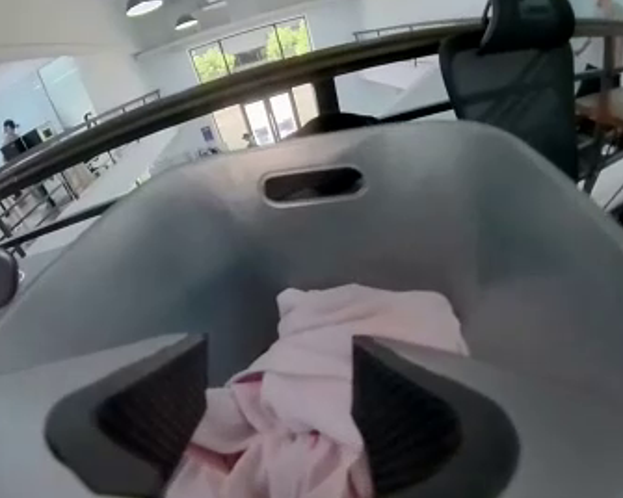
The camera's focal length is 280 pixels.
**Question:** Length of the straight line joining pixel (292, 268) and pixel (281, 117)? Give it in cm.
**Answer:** 772

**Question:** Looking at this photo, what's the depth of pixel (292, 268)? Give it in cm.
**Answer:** 25

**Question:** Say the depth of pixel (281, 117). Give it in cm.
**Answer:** 705

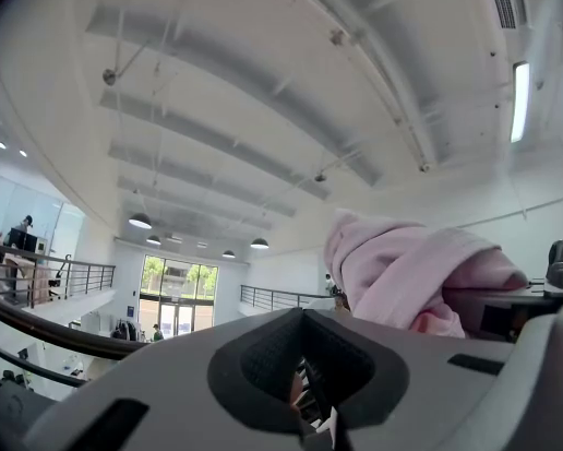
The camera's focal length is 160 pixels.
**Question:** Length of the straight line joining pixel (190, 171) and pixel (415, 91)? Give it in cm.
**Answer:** 479

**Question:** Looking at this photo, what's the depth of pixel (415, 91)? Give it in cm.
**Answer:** 138

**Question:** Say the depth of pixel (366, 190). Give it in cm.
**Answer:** 374

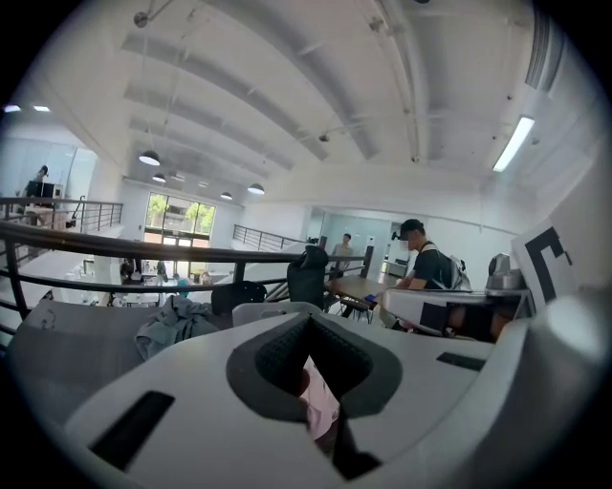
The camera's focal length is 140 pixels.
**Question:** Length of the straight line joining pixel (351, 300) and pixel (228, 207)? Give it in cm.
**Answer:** 680

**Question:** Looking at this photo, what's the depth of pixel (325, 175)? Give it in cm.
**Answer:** 426

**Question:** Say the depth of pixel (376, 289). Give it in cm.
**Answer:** 160

